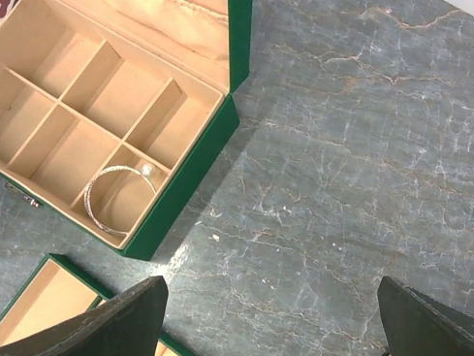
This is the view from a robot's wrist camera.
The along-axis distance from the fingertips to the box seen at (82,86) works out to 28.3cm.
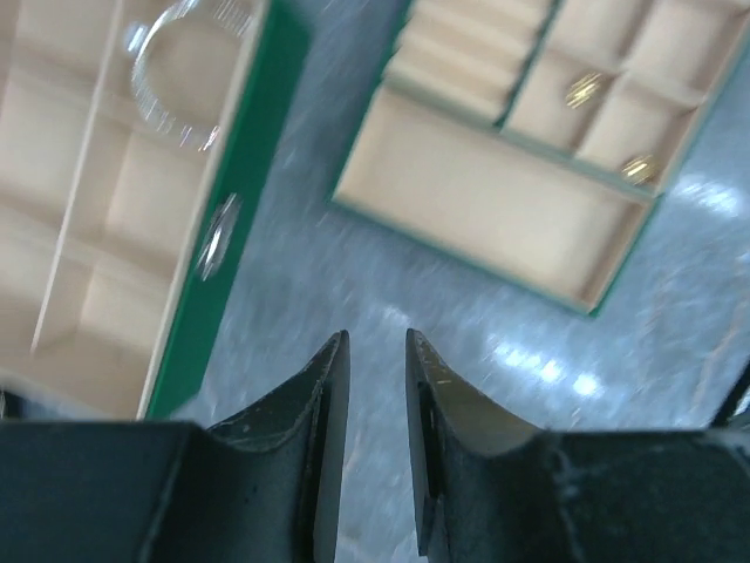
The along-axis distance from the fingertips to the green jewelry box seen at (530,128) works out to 13.5cm.
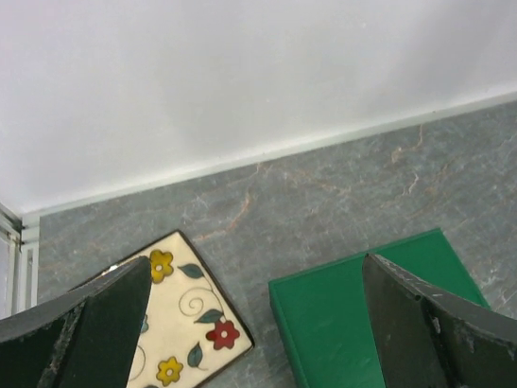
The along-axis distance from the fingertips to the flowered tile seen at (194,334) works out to 11.2cm.
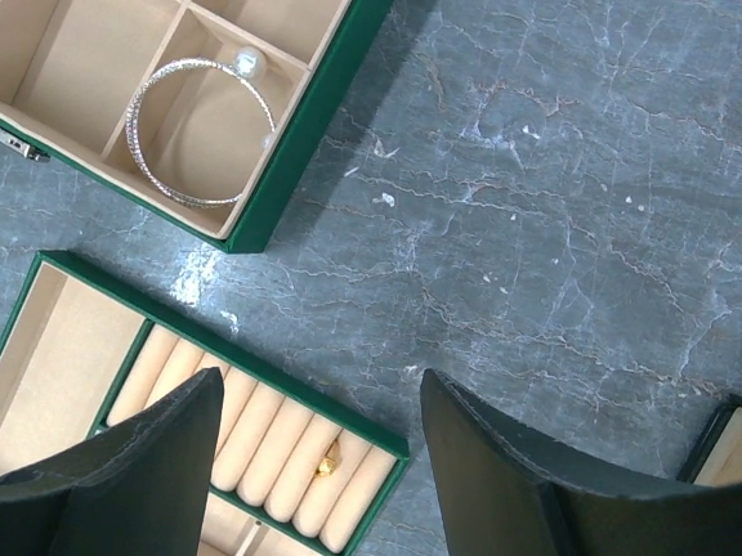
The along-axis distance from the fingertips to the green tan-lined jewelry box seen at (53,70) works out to 18.5cm.
